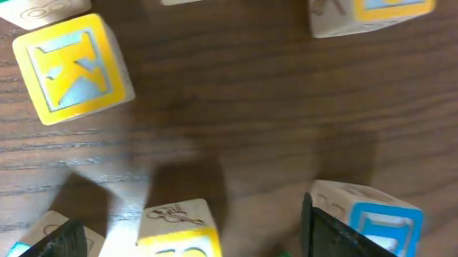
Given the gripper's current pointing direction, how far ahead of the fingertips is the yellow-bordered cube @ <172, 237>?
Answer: 0.3 inches
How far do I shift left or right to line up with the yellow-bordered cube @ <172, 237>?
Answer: Left 0.2 inches
